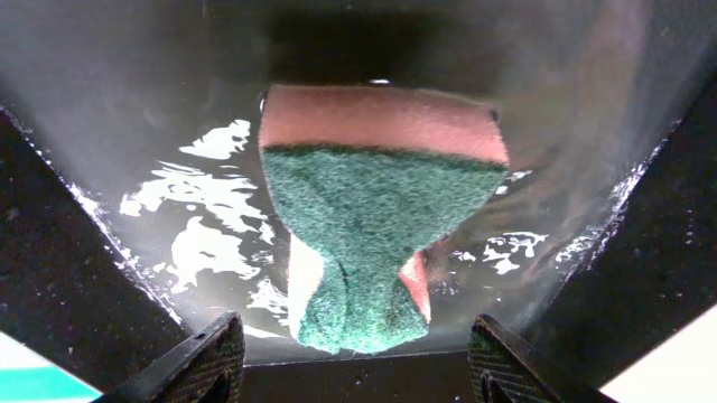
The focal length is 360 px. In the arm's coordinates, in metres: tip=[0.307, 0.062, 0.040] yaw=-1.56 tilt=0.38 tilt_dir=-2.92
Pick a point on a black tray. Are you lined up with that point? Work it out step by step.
Black tray: pixel (133, 133)
Where the gripper would land: (345, 219)
Offset right in the picture ≈ -0.055 m
Offset up in the picture ≈ 0.038 m
Picture right, in the arm's axes = (cos(yaw), sin(yaw)) = (cos(-1.56), sin(-1.56)) = (0.011, -1.000)
Picture up, in the arm's axes = (-sin(yaw), cos(yaw)) = (1.000, 0.011)
Move = offset right × picture right + offset up × picture up = -0.055 × (0.011, -1.000) + 0.038 × (1.000, 0.011) = (0.037, 0.055) m
Target = tip + move = (0.307, 0.062) + (0.037, 0.055) = (0.344, 0.117) m
Distance to move = √(0.037² + 0.055²) = 0.066 m
Lined up (within 0.02 m)? 0.066 ≥ 0.02, so no
